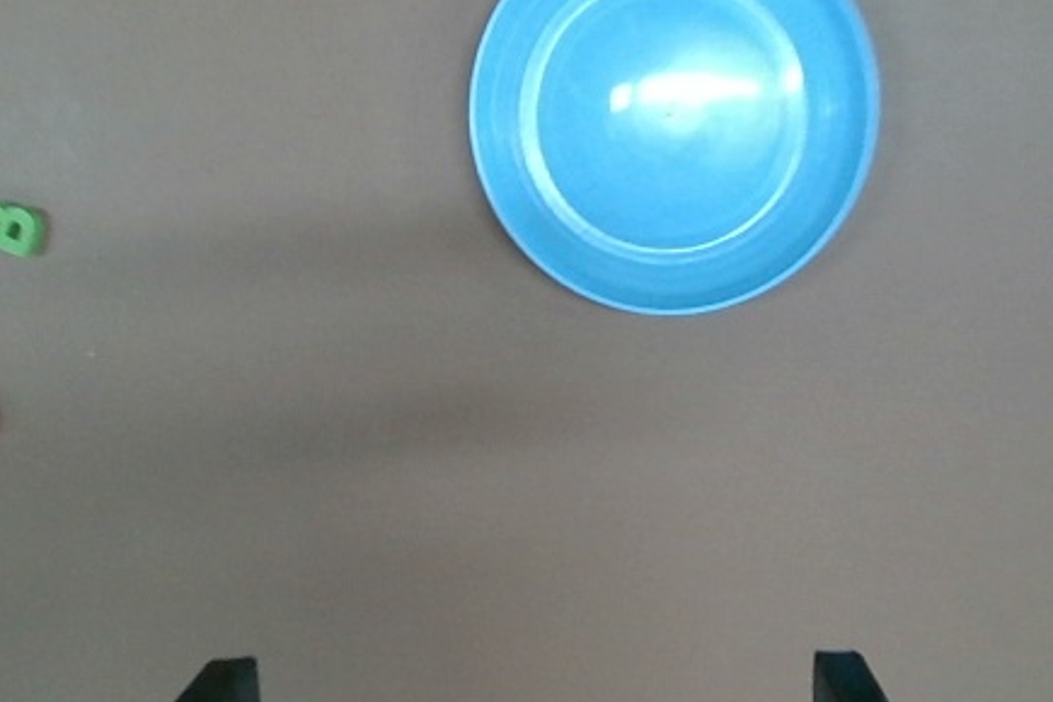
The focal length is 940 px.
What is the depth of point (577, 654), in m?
0.54
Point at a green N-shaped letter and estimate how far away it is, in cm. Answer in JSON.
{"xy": [3, 226], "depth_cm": 49.0}
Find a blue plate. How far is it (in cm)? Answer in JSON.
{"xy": [676, 88], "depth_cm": 46.8}
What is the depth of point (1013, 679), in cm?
53.7
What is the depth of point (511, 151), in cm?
46.9
